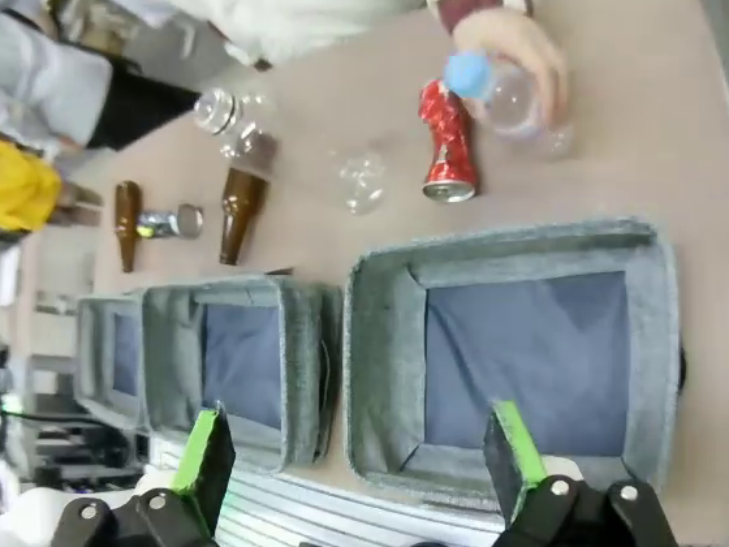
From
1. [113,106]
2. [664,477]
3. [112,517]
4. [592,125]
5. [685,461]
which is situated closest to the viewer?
[112,517]

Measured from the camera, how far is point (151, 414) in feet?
2.06

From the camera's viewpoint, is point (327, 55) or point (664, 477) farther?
point (327, 55)

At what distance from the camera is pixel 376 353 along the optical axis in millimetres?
478

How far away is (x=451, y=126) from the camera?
1.505ft

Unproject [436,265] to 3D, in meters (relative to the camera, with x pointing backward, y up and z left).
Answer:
(-0.475, 0.009, -0.073)

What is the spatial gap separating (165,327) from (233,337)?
0.385ft

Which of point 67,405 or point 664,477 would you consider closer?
point 664,477

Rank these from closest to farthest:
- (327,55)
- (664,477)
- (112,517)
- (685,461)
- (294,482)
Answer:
(112,517) → (664,477) → (685,461) → (327,55) → (294,482)

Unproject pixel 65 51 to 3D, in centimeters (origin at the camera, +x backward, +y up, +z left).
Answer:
(-101.8, 62.7, 81.5)

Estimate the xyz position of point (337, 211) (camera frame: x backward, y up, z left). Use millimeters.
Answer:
(-580, 77, 33)

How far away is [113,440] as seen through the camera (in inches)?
83.69

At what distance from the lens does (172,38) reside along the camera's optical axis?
9.339 feet

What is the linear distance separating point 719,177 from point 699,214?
0.04m

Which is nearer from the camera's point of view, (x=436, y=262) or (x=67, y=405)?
(x=436, y=262)

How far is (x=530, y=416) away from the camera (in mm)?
403

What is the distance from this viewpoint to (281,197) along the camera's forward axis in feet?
2.12

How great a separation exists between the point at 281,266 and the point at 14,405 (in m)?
1.91

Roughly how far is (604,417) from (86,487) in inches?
98.42

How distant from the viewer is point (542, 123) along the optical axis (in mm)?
380

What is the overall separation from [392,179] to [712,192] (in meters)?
0.35

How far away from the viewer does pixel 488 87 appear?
34.9 centimetres

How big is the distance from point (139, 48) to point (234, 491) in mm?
3601
